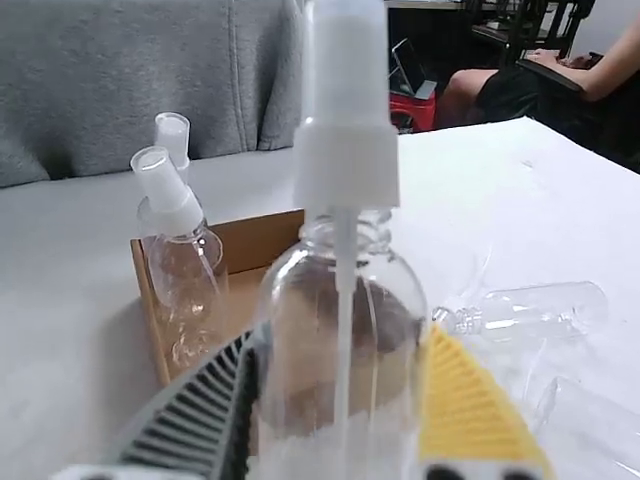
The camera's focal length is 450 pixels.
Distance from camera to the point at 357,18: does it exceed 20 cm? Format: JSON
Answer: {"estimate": false}
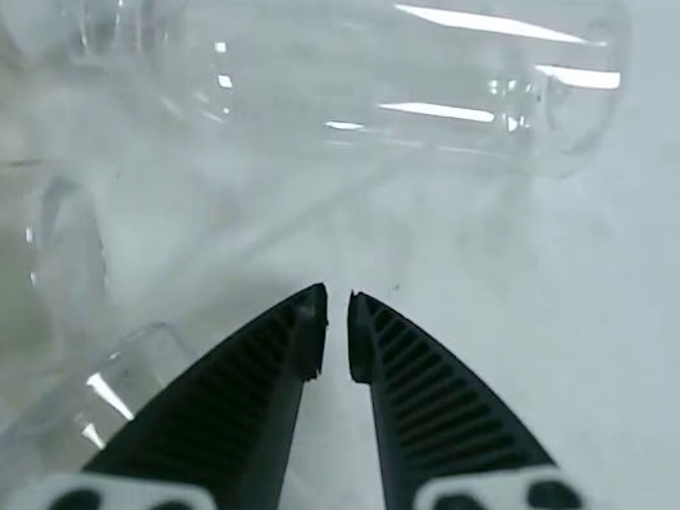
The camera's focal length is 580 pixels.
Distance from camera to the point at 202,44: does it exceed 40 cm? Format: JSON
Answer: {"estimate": false}
